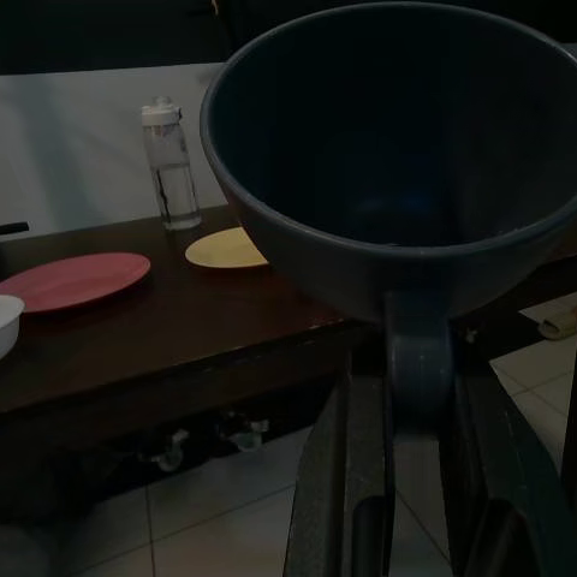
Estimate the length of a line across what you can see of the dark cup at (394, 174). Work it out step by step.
True span: about 8.4 cm
Edges: (230, 59), (531, 271)
Apparent span = sqrt((531 - 230)^2 + (271 - 59)^2) = 368 px
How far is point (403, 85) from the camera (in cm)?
16.1
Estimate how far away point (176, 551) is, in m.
1.023
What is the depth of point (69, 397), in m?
0.434
